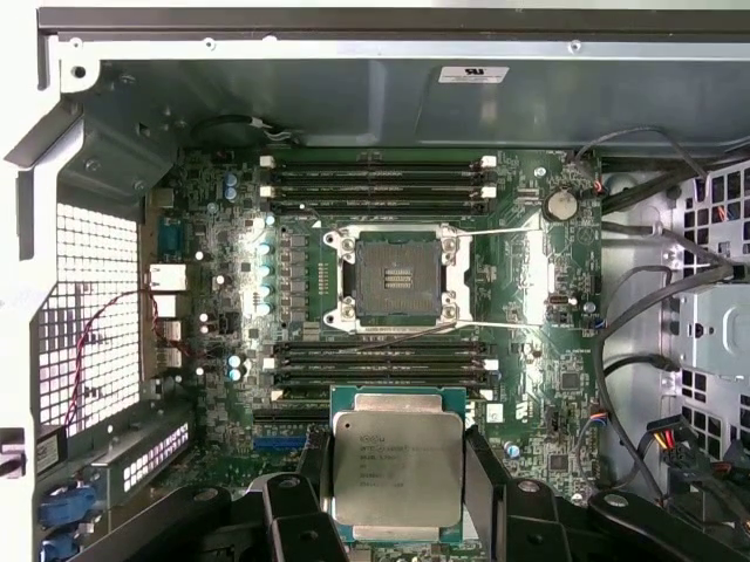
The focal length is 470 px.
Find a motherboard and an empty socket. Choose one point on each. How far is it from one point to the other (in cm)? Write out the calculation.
Motherboard: at (222, 293), depth: about 32.6 cm
Empty socket: at (399, 279), depth: about 32.3 cm
Difference across the image: about 12.4 cm
Depth difference = 32.6 - 32.3 = 0.3 cm
Total distance = sqrt(difference across the image^2 + depth difference^2) = sqrt(12.4^2 + 0.3^2) = 12.4 cm
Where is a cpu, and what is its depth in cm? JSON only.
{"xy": [396, 465], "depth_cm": 15.0}
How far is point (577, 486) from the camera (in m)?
0.328
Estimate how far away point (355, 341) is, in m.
0.325
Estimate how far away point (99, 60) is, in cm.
17.5
